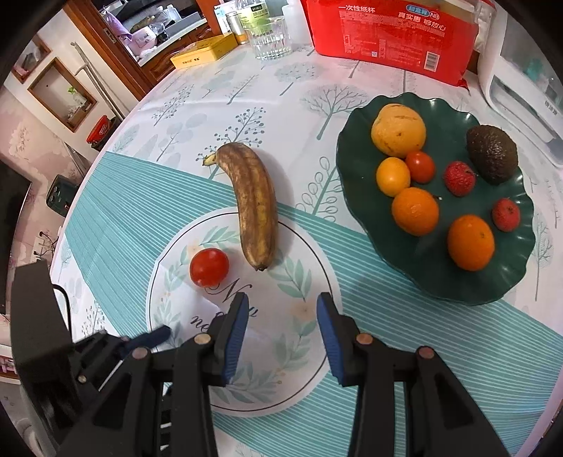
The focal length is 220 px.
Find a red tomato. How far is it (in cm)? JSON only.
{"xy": [210, 264], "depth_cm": 17.2}
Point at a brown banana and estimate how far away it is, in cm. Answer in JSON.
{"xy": [253, 186], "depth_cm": 17.4}
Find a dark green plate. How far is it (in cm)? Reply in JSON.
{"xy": [423, 259], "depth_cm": 14.7}
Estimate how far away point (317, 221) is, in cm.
18.9
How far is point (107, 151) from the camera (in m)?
0.360
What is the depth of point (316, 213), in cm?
19.2
